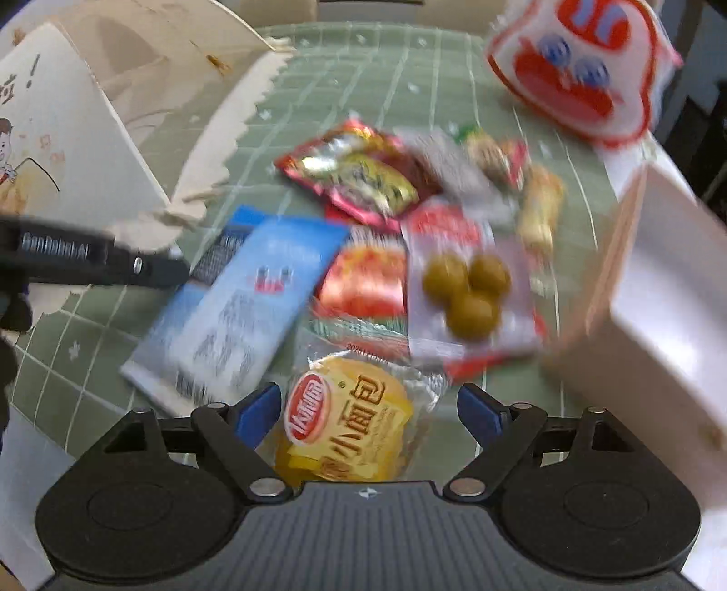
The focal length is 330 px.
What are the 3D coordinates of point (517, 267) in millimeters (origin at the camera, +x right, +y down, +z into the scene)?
(95, -25, 199)

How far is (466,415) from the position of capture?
0.118 meters

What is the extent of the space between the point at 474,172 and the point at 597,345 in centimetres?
15.6

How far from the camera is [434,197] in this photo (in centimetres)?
23.2

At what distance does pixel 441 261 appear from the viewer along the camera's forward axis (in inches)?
7.44

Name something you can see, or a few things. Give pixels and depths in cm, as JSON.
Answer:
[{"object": "yellow bread packet", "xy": [347, 418], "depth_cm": 11.5}, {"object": "orange-red pack", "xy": [368, 282], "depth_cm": 19.9}]

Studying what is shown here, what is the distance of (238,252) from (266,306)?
43 millimetres

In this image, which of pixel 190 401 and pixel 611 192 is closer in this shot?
pixel 190 401

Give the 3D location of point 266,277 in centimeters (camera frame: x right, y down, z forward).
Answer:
(-5.9, -1.8, 19.4)

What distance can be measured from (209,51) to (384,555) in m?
0.485

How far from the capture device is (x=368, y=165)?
0.242 metres

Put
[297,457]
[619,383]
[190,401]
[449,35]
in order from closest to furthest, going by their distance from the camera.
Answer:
1. [297,457]
2. [619,383]
3. [190,401]
4. [449,35]

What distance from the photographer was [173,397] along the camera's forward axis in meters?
0.170

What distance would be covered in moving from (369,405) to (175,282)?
141 millimetres

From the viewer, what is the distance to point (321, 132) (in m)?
0.296

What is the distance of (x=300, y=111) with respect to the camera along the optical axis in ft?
1.057

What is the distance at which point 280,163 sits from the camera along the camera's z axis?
26.3 cm
